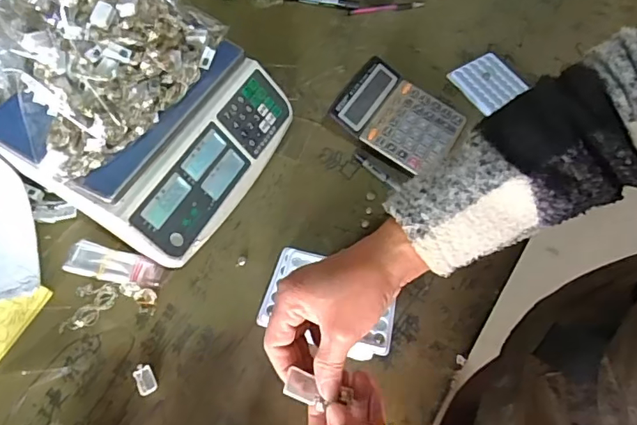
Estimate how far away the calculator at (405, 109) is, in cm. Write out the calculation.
Edges: (347, 84), (447, 152)
Physical span across the view ≈ 17.2 cm
Apparent span = √((447 − 347)² + (152 − 84)²) = 121 px
Focal length ≈ 500 px
Distance from the camera = focal length × physical span ÷ apparent span = 500 × 17.2 ÷ 121 = 71.1 cm
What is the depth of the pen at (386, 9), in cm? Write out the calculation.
Edges: (348, 11), (424, 4)
Physical span across the view ≈ 13.0 cm
Apparent span = √((424 − 348)² + (11 − 4)²) = 76 px
Distance from the camera = focal length × physical span ÷ apparent span = 500 × 13.0 ÷ 76 = 85.5 cm
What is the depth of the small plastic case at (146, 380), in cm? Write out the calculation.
Edges: (139, 364), (150, 394)
Physical span across the view ≈ 3.5 cm
Apparent span = √((150 − 139)² + (394 − 364)²) = 32 px
Distance from the camera = focal length × physical span ÷ apparent span = 500 × 3.5 ÷ 32 = 54.7 cm
